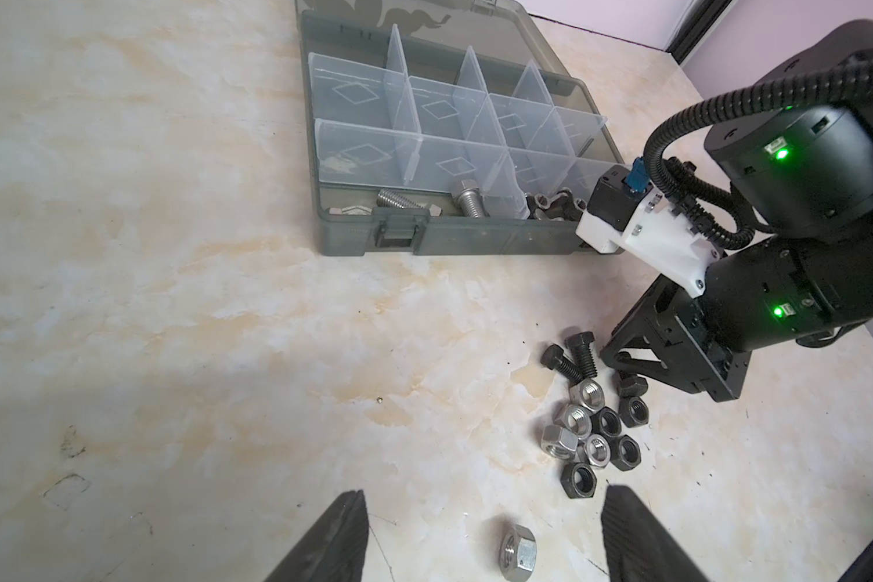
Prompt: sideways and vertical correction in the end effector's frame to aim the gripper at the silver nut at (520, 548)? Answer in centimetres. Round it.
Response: Right by 2 centimetres, then down by 13 centimetres

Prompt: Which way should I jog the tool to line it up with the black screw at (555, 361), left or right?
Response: Right

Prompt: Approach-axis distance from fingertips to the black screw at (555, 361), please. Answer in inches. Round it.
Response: Around 7 inches

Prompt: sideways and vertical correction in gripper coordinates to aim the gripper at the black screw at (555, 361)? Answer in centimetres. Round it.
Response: Right by 6 centimetres, then down by 9 centimetres

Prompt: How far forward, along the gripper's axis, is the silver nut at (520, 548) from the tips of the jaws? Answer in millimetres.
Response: Around 73 millimetres

